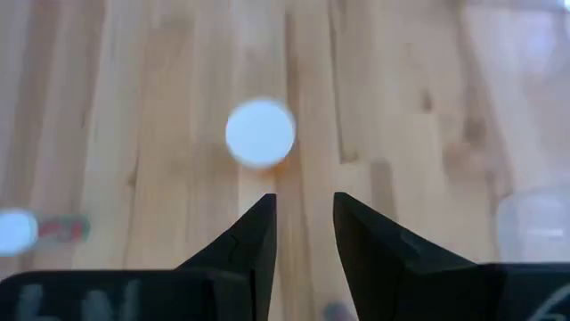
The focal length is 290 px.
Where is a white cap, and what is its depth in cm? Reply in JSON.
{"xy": [260, 128], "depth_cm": 18.8}
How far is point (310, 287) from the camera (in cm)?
22.5
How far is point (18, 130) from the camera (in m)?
0.26
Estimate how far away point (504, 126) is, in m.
0.26
